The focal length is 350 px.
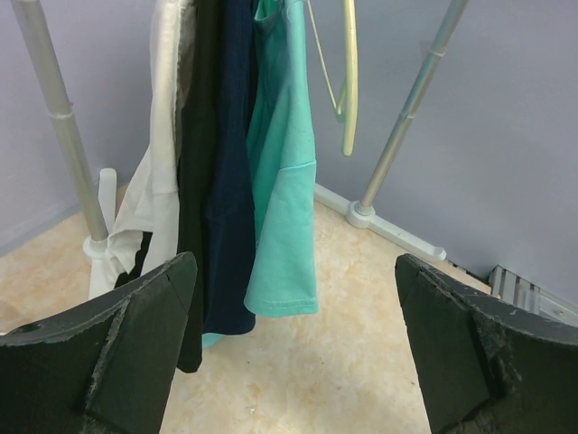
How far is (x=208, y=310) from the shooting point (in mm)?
330

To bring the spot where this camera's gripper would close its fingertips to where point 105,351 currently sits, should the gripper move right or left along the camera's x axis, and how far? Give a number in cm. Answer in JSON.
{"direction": "left", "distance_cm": 4.4}

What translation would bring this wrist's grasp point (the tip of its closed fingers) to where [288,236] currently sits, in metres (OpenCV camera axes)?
(-0.005, -0.005, 0.118)

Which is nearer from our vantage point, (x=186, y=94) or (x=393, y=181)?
(x=186, y=94)

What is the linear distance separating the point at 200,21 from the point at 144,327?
21.6 centimetres

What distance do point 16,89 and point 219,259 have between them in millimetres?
423

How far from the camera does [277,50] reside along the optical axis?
278 mm

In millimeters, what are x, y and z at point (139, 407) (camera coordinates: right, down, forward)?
(-43, 53, 98)

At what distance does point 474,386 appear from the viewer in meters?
0.084

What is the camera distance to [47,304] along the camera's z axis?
1.622 ft

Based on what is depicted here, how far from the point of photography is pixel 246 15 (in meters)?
0.249

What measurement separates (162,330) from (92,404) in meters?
0.038

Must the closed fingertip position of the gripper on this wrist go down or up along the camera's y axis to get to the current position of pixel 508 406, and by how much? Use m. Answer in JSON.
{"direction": "down", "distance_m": 0.019}

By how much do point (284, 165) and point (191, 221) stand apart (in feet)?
0.268

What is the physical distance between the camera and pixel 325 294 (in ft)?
1.981

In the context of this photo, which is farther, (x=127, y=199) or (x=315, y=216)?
(x=315, y=216)

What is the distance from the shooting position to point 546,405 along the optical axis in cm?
6.2

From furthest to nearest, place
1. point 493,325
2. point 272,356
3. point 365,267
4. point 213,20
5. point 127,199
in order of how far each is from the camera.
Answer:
point 365,267
point 127,199
point 272,356
point 213,20
point 493,325

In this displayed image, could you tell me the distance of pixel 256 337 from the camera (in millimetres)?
524

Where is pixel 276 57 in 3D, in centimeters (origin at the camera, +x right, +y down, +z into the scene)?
(-1.3, -12.8, 28.1)

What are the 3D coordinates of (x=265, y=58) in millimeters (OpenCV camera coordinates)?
(-25, -138, 304)

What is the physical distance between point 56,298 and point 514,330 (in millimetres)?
586

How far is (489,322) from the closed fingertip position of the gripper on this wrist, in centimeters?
8.3

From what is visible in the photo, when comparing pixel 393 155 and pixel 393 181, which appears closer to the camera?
pixel 393 155

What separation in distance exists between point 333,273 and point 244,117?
43.0 centimetres

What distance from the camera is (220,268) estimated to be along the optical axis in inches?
12.31

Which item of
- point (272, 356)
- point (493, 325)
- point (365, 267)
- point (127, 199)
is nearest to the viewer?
point (493, 325)
